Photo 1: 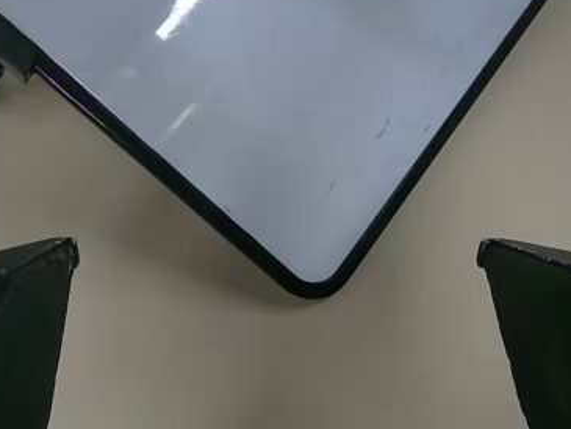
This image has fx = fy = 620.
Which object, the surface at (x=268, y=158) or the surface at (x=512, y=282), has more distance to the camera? The farther one is the surface at (x=268, y=158).
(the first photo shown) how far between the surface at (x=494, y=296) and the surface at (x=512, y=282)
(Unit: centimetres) I get 0.7 cm.
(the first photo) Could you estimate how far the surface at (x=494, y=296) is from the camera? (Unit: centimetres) 10.4 cm or so.
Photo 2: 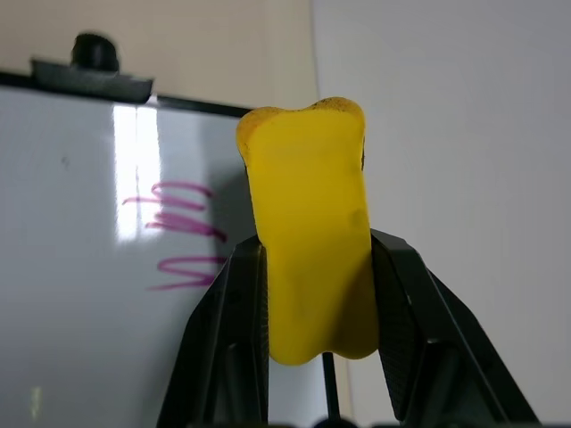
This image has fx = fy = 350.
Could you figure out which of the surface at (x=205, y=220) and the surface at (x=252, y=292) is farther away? It's the surface at (x=205, y=220).
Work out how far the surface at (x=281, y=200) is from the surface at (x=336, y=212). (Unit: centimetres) Roughly 1.4 cm in a straight line.
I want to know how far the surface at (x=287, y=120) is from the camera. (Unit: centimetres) About 9.2 cm.
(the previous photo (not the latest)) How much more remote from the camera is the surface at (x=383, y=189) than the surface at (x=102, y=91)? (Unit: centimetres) The surface at (x=383, y=189) is farther by 2.6 cm.
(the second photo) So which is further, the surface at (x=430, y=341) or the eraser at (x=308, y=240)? The eraser at (x=308, y=240) is deeper.
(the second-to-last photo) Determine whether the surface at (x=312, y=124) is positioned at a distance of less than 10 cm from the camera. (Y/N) N.
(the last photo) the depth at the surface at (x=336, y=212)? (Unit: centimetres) Roughly 8.8 cm from the viewpoint.
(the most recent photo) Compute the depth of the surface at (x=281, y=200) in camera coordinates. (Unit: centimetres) Depth: 8.9 cm.
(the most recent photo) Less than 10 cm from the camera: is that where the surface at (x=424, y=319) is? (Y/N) Y.
